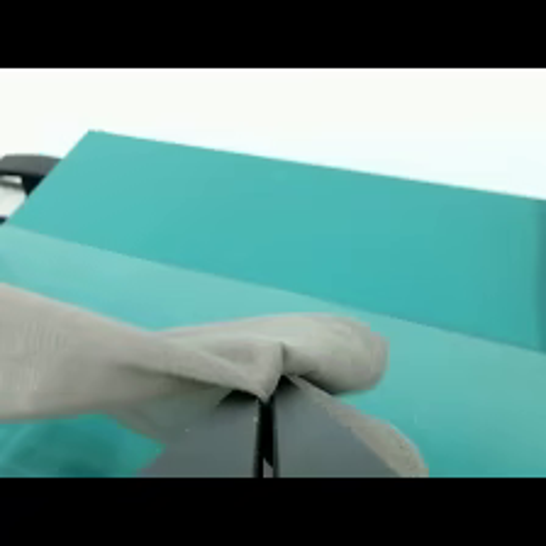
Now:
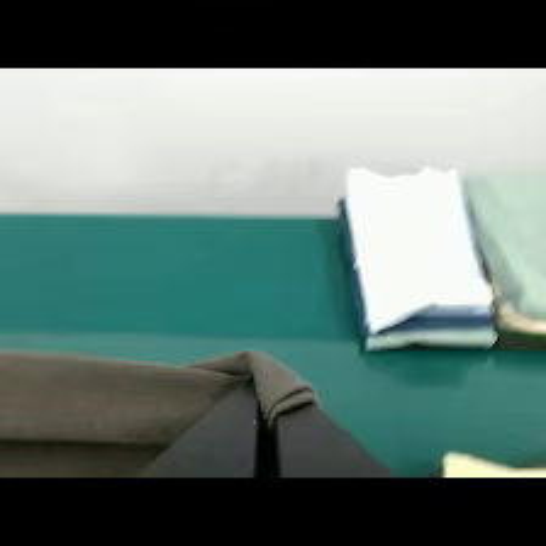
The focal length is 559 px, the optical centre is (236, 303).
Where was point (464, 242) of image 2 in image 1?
out of view
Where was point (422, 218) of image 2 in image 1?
out of view
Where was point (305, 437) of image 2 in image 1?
on the gripper
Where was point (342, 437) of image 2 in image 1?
on the gripper
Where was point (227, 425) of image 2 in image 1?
on the gripper
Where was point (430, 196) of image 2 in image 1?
out of view
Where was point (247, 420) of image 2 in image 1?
on the gripper
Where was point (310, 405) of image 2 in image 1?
on the gripper
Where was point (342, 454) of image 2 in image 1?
on the gripper
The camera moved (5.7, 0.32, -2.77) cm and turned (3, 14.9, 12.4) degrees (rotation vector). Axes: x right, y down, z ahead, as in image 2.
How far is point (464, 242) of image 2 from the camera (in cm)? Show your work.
Match in image 1: out of view, so can't triangulate
Depth ≈ 82.6 cm
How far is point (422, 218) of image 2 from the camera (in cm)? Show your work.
Match in image 1: out of view, so can't triangulate
Depth ≈ 86.5 cm
